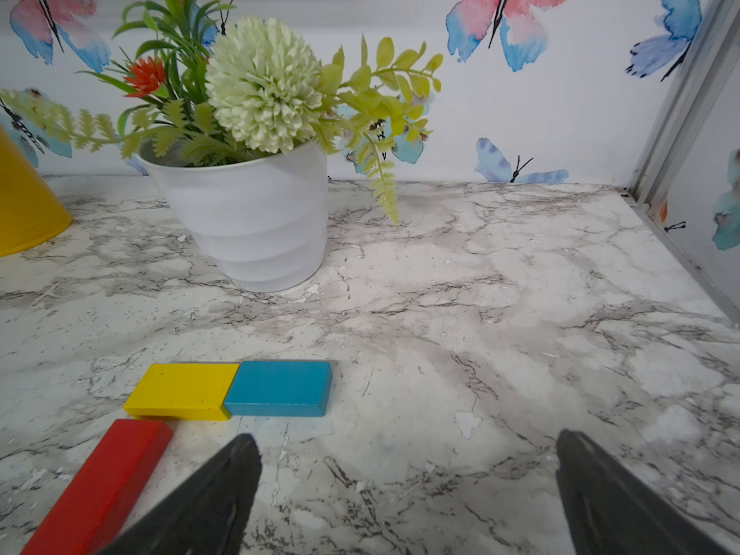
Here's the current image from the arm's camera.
left shift needed to align gripper with the white flower pot near [252, 211]? True or false? true
Relative to the TCP, is the light-blue block near [277, 388] off to the right? True or false? false
How far in the gripper's pointing direction does the white flower pot near [252, 211] lie beyond the fingertips? About 0.143m along the axis.
Looking down the gripper's axis, how far ahead of the tips is the light-blue block near [277, 388]? About 0.082m, forward only.
